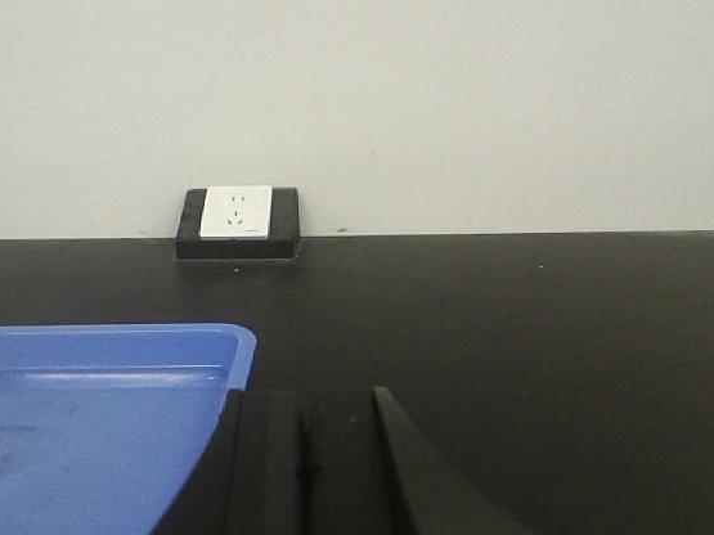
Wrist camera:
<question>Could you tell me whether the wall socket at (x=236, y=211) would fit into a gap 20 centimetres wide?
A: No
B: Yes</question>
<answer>B</answer>
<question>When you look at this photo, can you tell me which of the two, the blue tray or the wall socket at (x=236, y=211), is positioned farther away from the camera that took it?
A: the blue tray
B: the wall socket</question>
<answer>B</answer>
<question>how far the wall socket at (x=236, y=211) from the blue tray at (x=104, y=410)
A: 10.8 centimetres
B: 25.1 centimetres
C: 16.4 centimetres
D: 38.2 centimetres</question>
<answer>D</answer>
